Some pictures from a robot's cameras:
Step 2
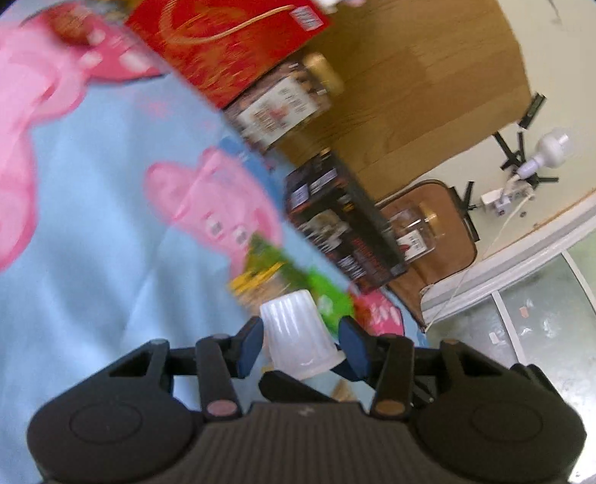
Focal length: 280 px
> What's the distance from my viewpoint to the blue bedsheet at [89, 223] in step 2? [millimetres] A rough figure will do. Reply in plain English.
The blue bedsheet at [89, 223] in step 2 sits about 129 mm away.
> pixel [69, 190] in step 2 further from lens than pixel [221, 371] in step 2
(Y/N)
Y.
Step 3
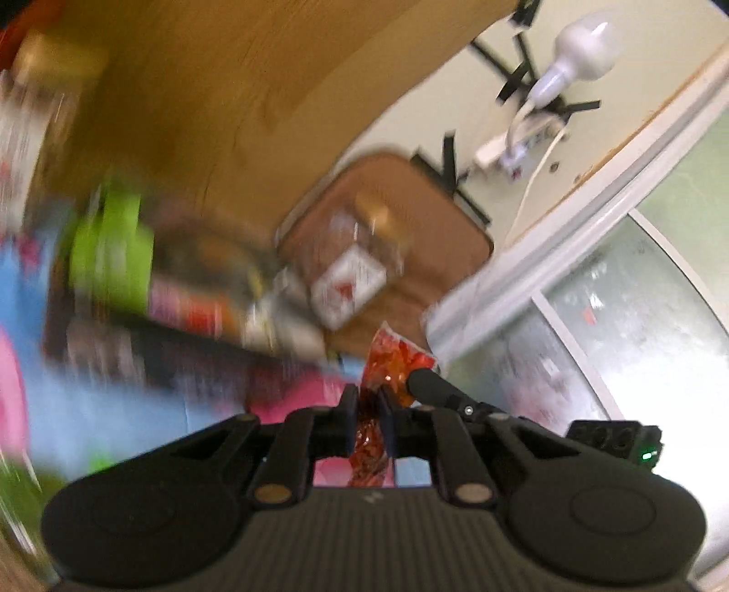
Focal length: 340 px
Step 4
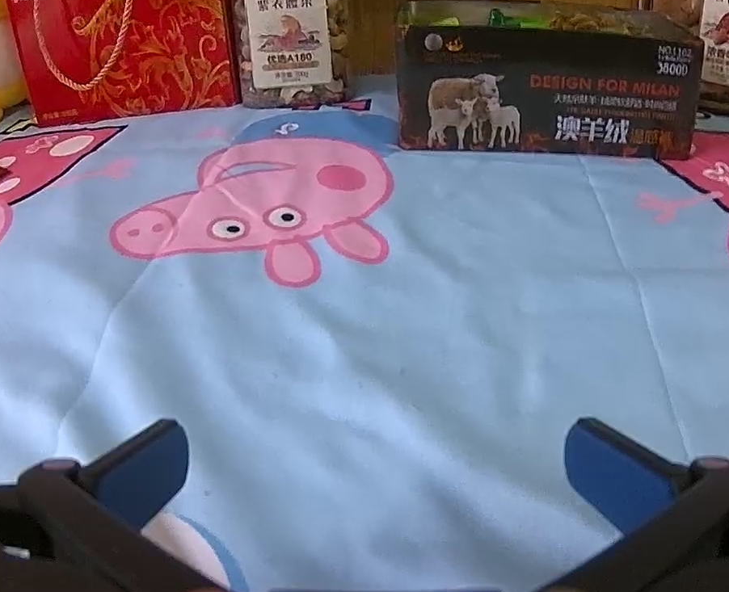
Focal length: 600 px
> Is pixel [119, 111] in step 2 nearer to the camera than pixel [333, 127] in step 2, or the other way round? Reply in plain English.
Pixel [119, 111] in step 2 is nearer.
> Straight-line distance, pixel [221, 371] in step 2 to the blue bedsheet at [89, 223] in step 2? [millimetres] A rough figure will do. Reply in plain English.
Close to 121 mm.
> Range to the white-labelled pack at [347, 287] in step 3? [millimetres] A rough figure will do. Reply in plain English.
387 mm from the camera.
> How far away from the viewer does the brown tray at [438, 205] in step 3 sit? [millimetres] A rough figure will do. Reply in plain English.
Looks like 474 mm.
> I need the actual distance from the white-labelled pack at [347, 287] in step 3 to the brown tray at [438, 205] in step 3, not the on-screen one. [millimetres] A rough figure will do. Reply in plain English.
About 199 mm, straight-line.
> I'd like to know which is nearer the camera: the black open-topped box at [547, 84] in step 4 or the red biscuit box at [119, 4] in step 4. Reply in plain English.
That would be the black open-topped box.
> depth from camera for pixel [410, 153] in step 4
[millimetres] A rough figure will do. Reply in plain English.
That's 376 mm.
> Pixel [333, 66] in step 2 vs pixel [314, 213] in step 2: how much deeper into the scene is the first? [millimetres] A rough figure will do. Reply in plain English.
Looks like 81 mm.
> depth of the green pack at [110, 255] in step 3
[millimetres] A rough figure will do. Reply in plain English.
That's 185 mm.
